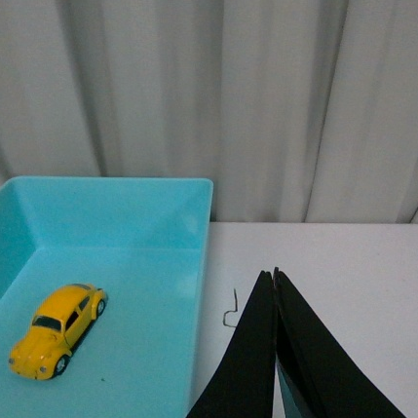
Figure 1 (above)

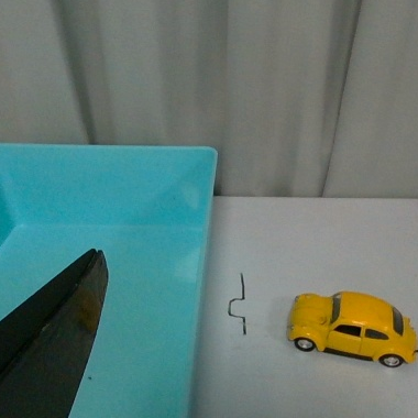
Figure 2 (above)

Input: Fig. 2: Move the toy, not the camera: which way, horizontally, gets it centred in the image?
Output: left
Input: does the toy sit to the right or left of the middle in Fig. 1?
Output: left
